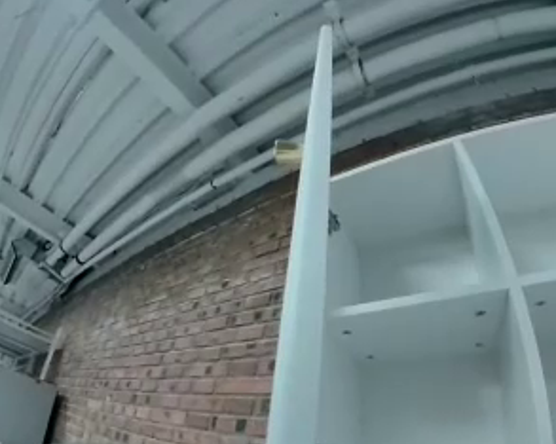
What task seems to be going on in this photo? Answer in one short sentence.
A cabinet door seems to be being opened or closed.

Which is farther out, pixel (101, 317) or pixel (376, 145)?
pixel (101, 317)

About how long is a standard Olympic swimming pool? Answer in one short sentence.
A standard Olympic swimming pool is 50 metres long.

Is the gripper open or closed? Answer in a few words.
Can't tell, no gripper visible

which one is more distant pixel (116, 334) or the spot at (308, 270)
pixel (116, 334)

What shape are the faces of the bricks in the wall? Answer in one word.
Rectangular

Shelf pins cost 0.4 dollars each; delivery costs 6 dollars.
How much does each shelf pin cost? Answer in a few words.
0.4 dollars

